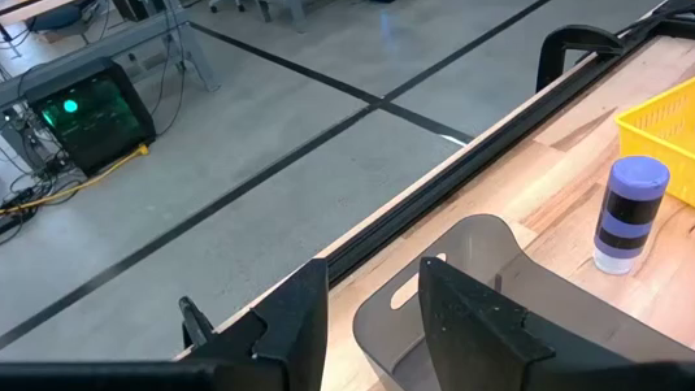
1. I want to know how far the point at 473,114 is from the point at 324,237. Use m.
1.00
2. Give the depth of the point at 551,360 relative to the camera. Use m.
0.06
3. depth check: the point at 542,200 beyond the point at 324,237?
No.
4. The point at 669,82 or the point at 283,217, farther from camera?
point at 283,217
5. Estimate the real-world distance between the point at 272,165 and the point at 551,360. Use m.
2.14
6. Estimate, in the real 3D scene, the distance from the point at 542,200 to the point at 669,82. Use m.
0.26
